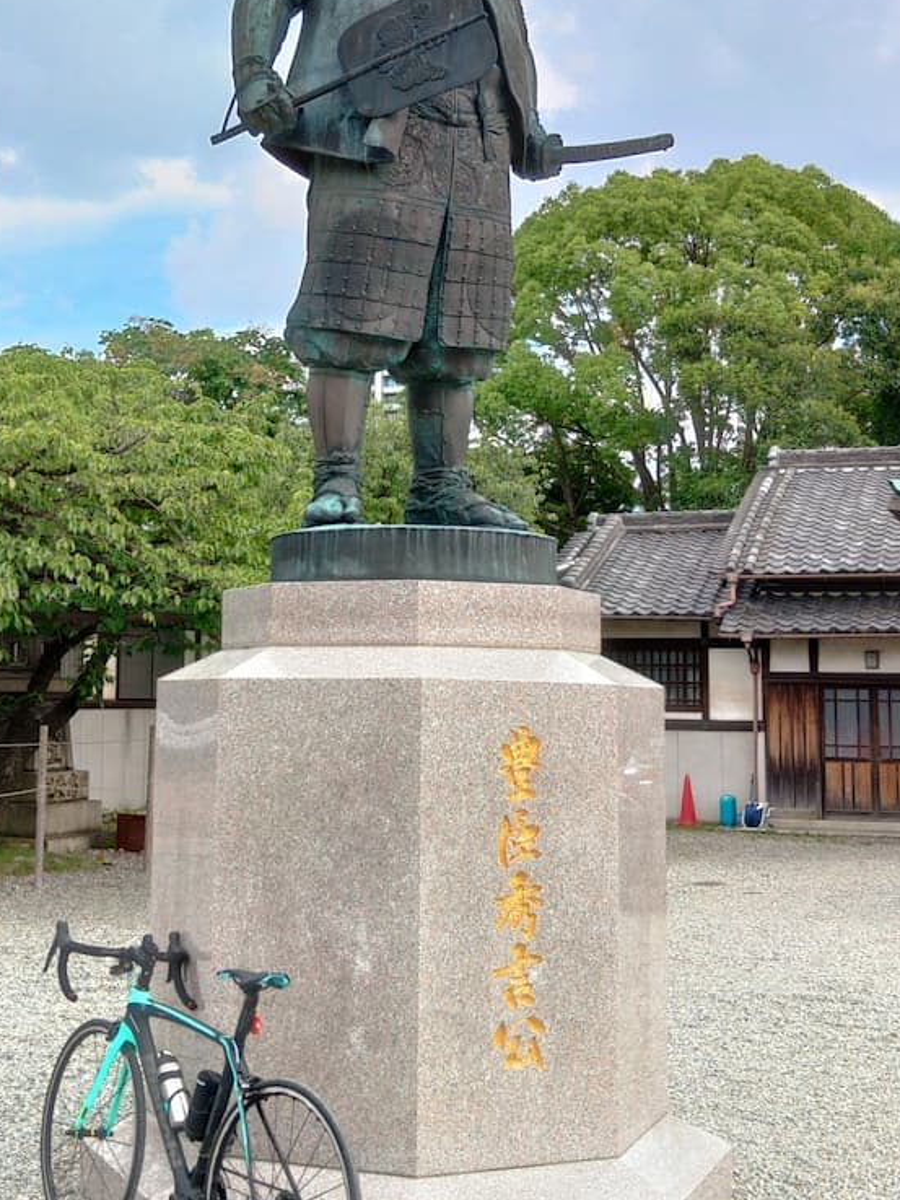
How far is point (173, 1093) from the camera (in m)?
3.953
